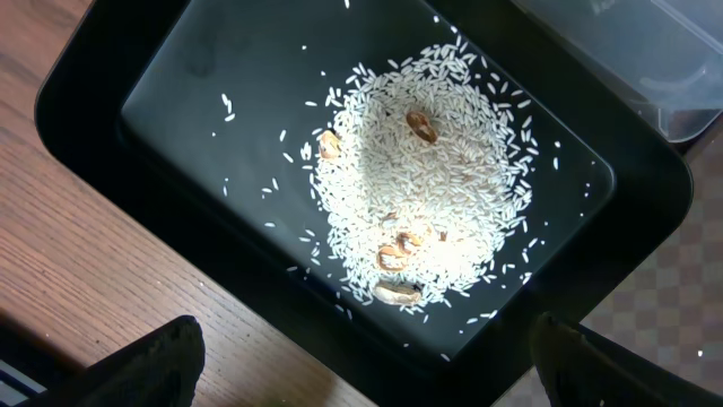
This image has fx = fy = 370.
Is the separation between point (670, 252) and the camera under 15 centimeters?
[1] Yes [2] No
2
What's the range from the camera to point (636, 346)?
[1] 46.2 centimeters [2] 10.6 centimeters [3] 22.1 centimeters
3
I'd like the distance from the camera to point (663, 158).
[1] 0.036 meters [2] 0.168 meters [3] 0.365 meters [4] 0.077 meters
2
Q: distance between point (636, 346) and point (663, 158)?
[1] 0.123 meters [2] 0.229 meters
1
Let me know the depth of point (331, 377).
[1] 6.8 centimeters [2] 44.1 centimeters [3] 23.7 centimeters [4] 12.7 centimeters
3
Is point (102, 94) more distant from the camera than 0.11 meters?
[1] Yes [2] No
1
